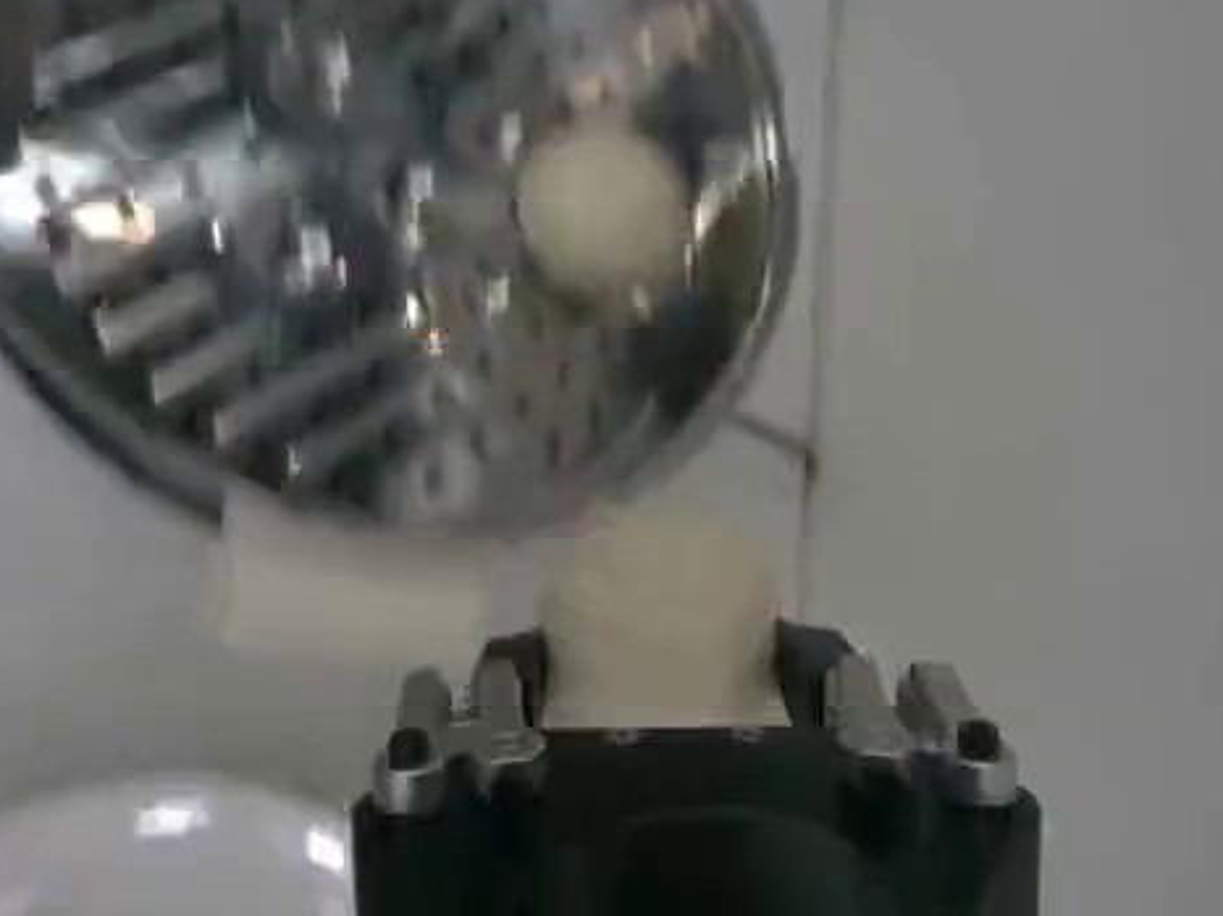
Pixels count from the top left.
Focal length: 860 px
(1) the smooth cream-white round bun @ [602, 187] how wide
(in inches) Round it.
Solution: 3 in
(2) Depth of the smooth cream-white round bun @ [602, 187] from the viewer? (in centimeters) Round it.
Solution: 34 cm
